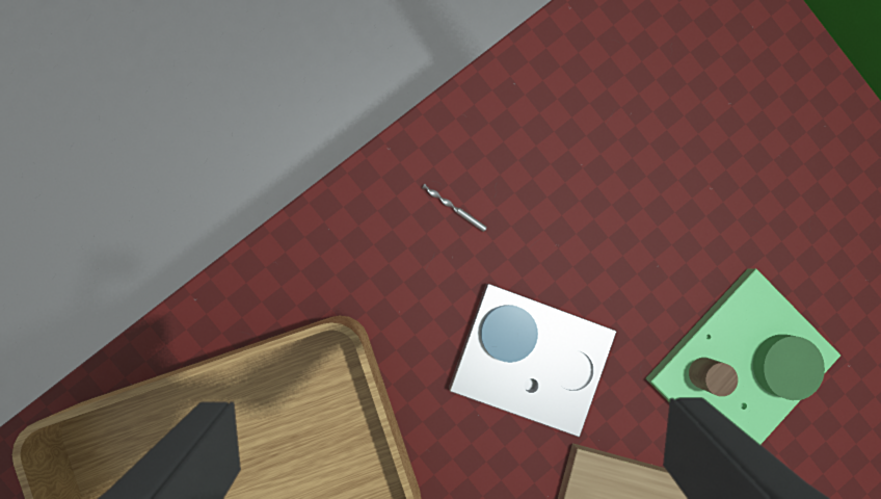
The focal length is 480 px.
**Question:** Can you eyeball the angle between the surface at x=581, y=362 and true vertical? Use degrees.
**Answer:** 90°

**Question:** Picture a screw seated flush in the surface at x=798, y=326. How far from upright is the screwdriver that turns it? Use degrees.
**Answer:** 0°

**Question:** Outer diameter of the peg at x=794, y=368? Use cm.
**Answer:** 5 centimeters

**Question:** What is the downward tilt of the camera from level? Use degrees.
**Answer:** 86°

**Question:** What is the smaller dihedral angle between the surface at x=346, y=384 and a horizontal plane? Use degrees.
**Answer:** 0°

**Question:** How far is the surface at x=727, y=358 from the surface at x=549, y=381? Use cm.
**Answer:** 14 centimeters

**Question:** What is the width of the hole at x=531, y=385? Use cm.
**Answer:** 1 centimeter

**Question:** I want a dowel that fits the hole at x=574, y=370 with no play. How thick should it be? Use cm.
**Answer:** 3 centimeters

